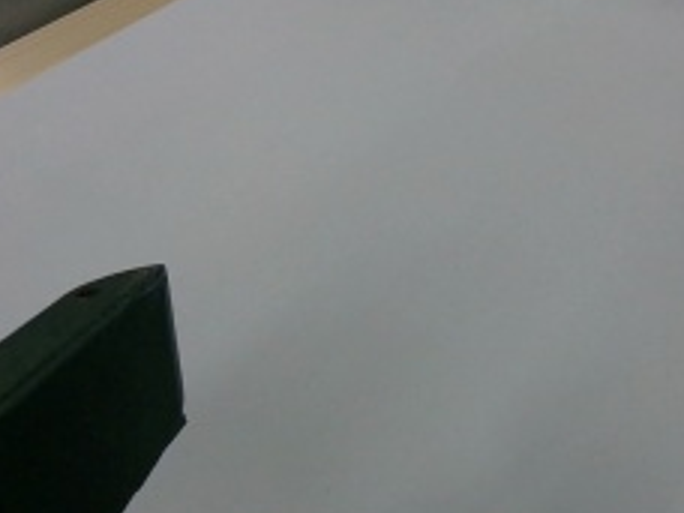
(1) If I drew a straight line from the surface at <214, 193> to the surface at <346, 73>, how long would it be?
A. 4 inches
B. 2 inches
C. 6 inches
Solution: A.
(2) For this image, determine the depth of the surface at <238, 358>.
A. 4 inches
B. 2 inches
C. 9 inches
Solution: C.
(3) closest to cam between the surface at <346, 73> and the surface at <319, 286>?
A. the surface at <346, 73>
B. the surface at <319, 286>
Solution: B.
